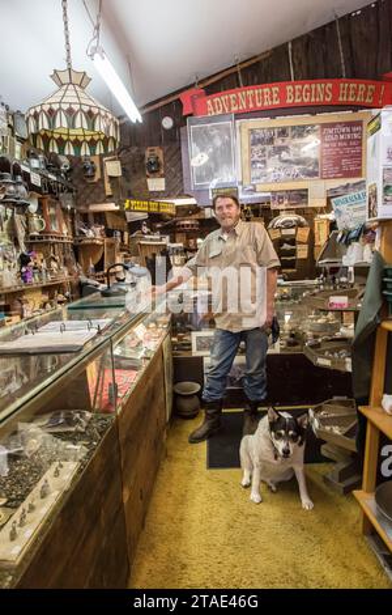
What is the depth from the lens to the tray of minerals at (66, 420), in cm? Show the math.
Edge pixels: (33, 422), (91, 418)
Real size parallel to the image plane ≈ 26.9 cm
Size in pixels = √((91 − 33)² + (422 − 418)²) = 58 px
Focal length ≈ 350 px
Depth = focal length × real size / size in pixels = 350 × 26.9 / 58 = 162.3 cm
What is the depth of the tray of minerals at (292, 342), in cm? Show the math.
Edge pixels: (279, 341), (303, 341)
Real size parallel to the image plane ≈ 23.6 cm
Size in pixels = 303 − 279 = 24 px
Depth = focal length × real size / size in pixels = 350 × 23.6 / 24 = 344.2 cm
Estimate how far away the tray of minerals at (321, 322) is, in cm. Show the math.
Edge pixels: (305, 323), (340, 323)
Real size parallel to the image plane ≈ 29.8 cm
Size in pixels = 340 − 305 = 35 px
Depth = focal length × real size / size in pixels = 350 × 29.8 / 35 = 298.0 cm
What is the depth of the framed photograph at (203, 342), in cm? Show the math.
Edge pixels: (203, 329), (203, 356)
Real size parallel to the image plane ≈ 27.1 cm
Size in pixels = 356 − 329 = 27 px
Depth = focal length × real size / size in pixels = 350 × 27.1 / 27 = 351.3 cm
